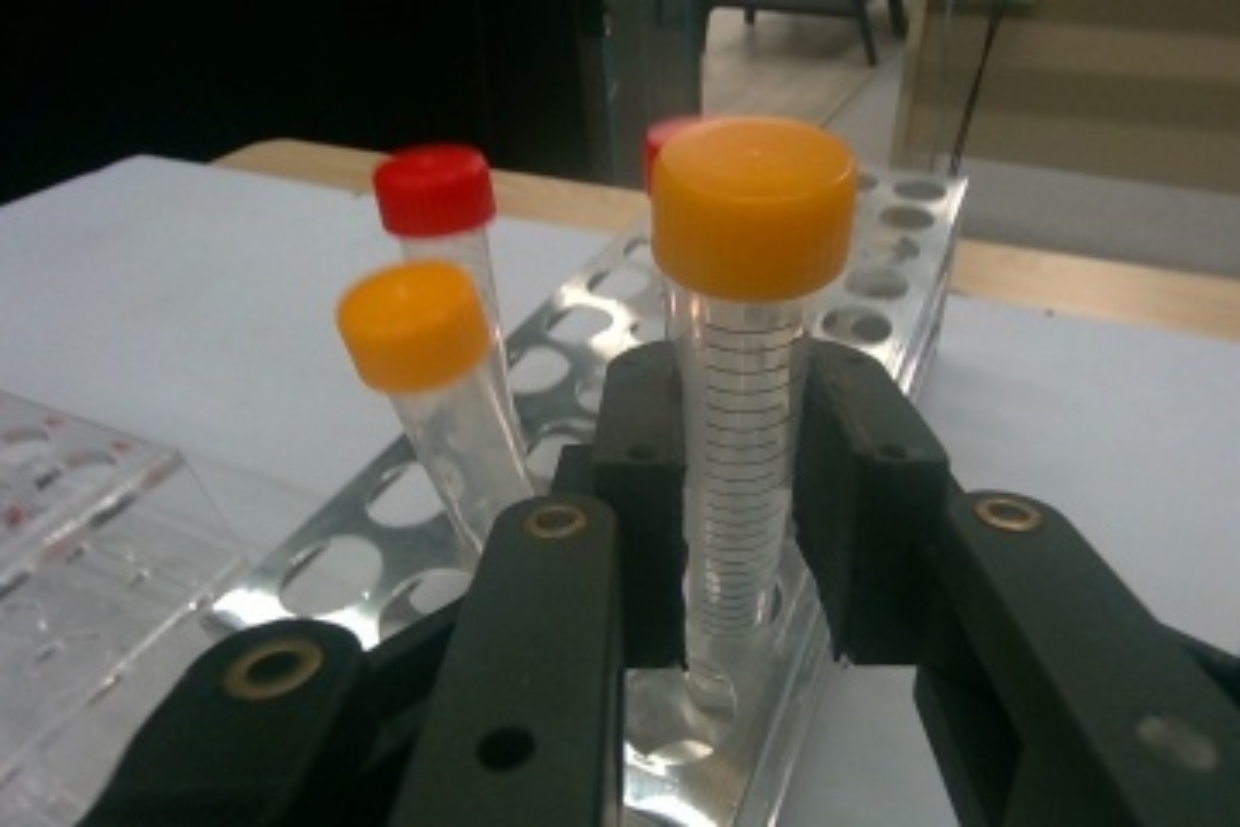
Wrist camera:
If you crop this photo a little at a time from the top edge, which of the red cap at (435,184) or the orange-capped tube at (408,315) gets cut off first?
=> The red cap.
Assuming x increases rightward, does the orange-capped tube have a larger x-coordinate than the image's centre pixel?
=> No.
